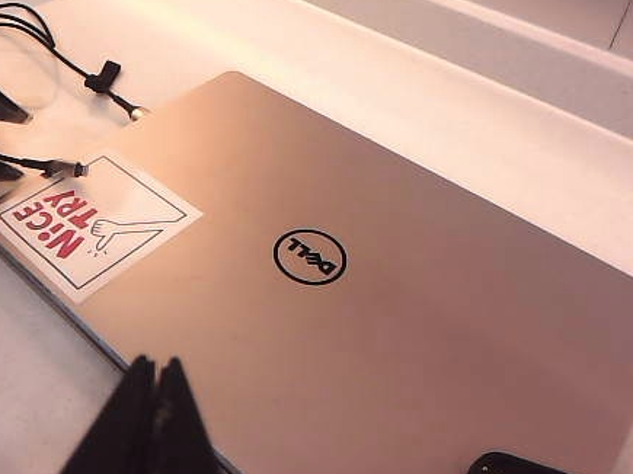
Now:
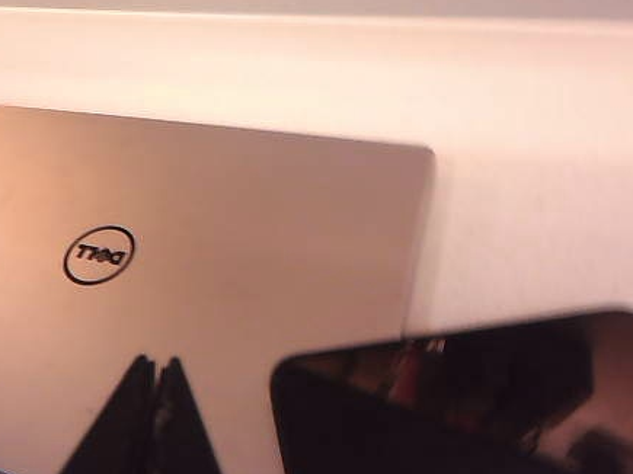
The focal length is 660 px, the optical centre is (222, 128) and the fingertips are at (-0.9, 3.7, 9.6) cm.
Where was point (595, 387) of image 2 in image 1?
out of view
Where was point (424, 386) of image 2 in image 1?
out of view
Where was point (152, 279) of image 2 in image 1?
[355, 304]
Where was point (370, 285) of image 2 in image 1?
[587, 418]
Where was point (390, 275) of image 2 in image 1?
[611, 418]
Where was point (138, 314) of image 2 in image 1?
[336, 331]
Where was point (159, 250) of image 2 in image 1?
[366, 278]
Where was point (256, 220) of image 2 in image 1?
[475, 295]
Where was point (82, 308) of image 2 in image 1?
[282, 299]
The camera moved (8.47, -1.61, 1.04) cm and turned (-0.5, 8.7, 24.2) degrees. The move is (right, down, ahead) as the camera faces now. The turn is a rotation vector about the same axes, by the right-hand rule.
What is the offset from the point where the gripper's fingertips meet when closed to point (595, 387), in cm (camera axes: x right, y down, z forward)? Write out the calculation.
Match in image 1: out of view, so can't triangulate
Estimated depth: about 26.8 cm
Right of the camera = (x - centre x) * depth / focal length = (595 - 222) * 26.8 / 660 = 15.1 cm
Down from the camera = (y - centre y) * depth / focal length = (387 - 128) * 26.8 / 660 = 10.5 cm
From the fingertips = (right, down, depth) - fingertips = (15.1, 10.5, 26.8) - (-0.9, 3.7, 9.6) = (16.0, 6.8, 17.2) cm
Between the fingers? no
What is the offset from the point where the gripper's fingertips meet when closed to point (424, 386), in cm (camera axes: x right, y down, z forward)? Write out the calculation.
Match in image 1: out of view, so can't triangulate
Estimated depth: about 27.9 cm
Right of the camera = (x - centre x) * depth / focal length = (424 - 222) * 27.9 / 660 = 8.5 cm
Down from the camera = (y - centre y) * depth / focal length = (386 - 128) * 27.9 / 660 = 10.9 cm
From the fingertips = (right, down, depth) - fingertips = (8.5, 10.9, 27.9) - (-0.9, 3.7, 9.6) = (9.4, 7.2, 18.3) cm
Between the fingers? no
